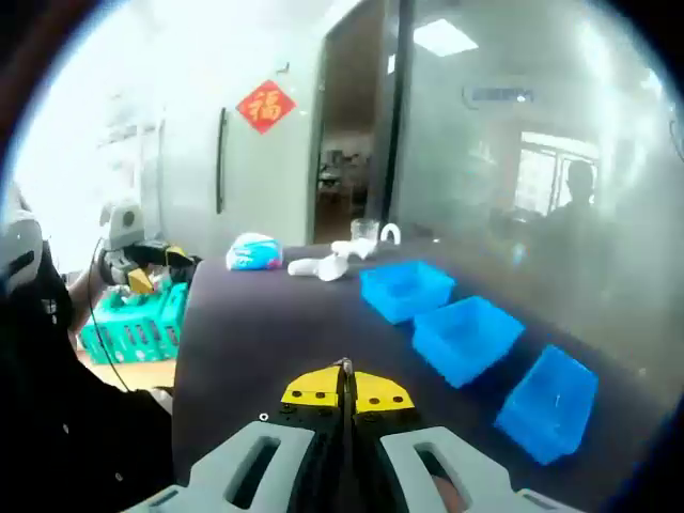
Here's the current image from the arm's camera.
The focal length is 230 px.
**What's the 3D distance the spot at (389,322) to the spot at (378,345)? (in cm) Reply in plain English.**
Around 6.4 cm, point to point.

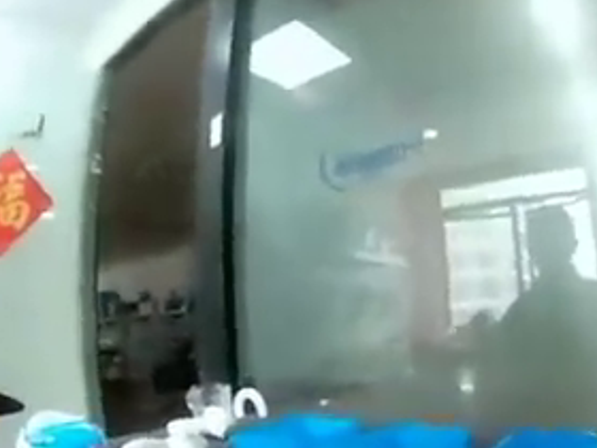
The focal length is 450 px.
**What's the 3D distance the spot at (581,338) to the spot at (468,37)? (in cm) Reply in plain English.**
Around 60.2 cm, point to point.

